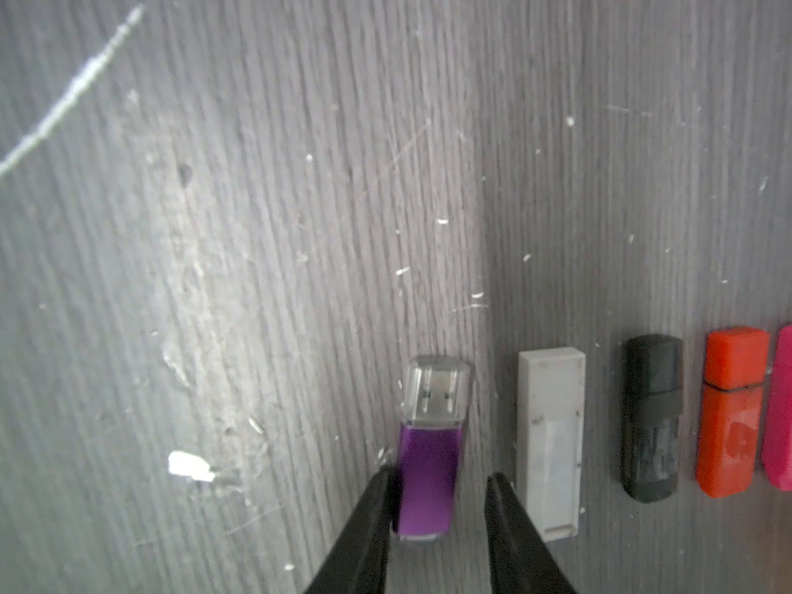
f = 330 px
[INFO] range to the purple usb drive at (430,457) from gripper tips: 1.3 cm
